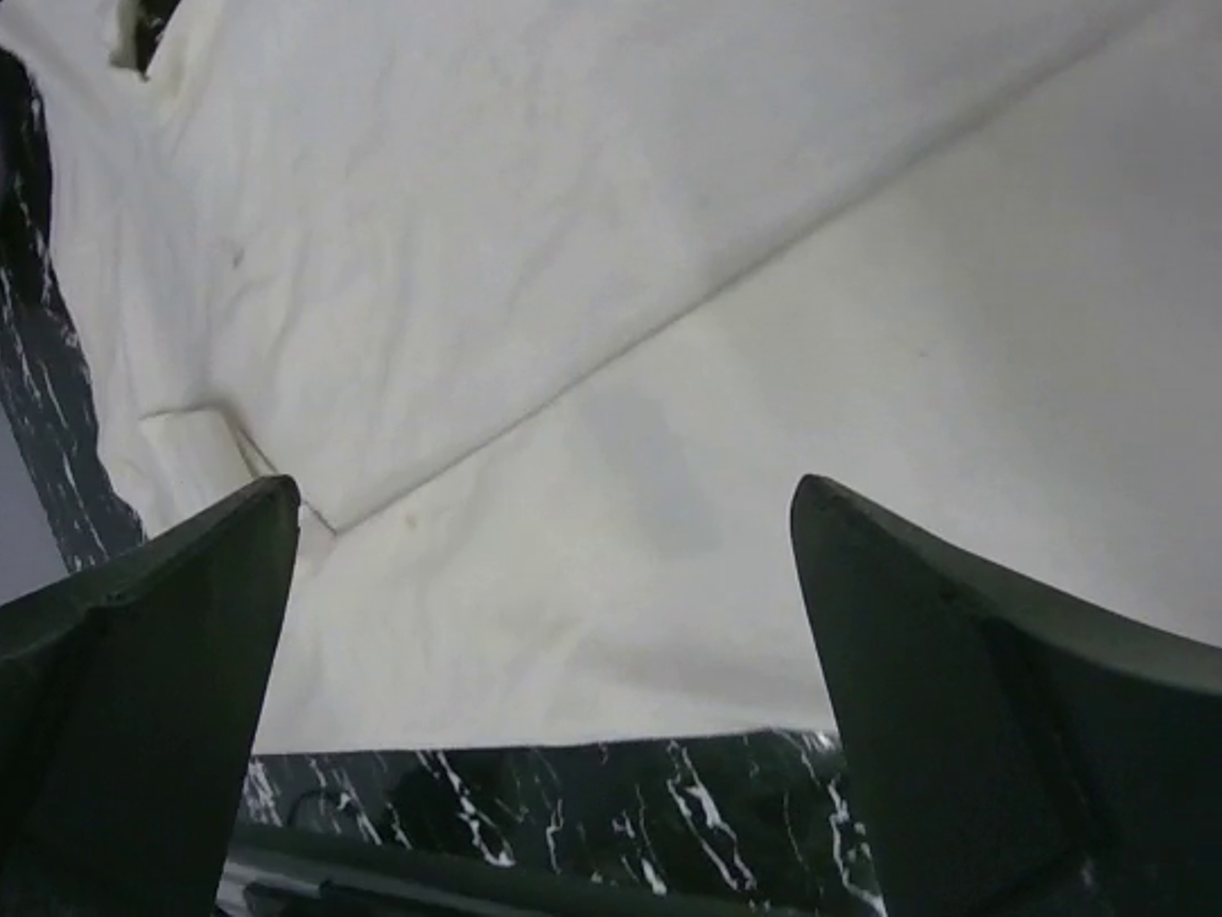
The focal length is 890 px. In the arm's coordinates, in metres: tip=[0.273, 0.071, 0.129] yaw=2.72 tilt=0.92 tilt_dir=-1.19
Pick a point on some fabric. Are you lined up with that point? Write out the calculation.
Fabric: at (482, 102)
Spot straight below the gripper: (857, 361)
Error right in the picture ≈ -0.137 m
Error up in the picture ≈ 0.068 m
Picture right, in the arm's axes = (cos(yaw), sin(yaw)) = (cos(2.72), sin(2.72)) = (-0.912, 0.409)
Picture up, in the arm's axes = (-sin(yaw), cos(yaw)) = (-0.409, -0.912)
Move = error right * picture right + error up * picture up = -0.137 * (-0.912, 0.409) + 0.068 * (-0.409, -0.912) = (0.097, -0.118) m
New position = tip + move = (0.273, 0.071) + (0.097, -0.118) = (0.370, -0.047) m
Distance to move = sqrt(0.097^2 + (-0.118)^2) = 0.153 m
Lined up (within 0.02 m)? 0.153 >= 0.02, so no
